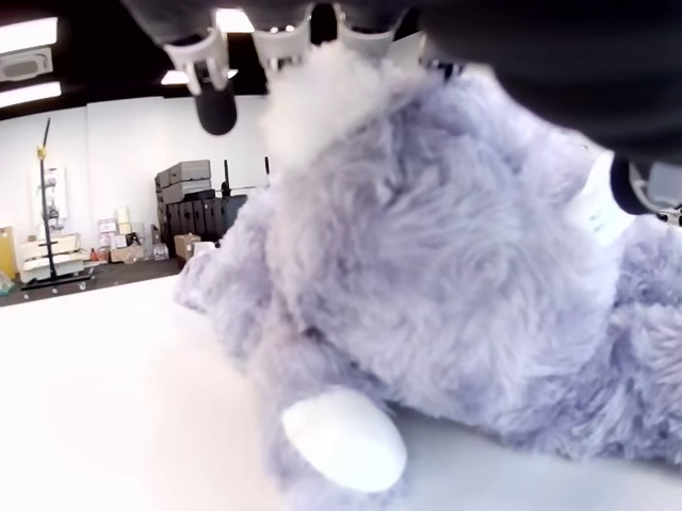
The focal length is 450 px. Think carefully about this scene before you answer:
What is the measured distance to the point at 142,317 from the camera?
359 mm

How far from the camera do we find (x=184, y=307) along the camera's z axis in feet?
1.260

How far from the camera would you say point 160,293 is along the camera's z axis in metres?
0.442

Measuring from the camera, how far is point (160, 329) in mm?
328

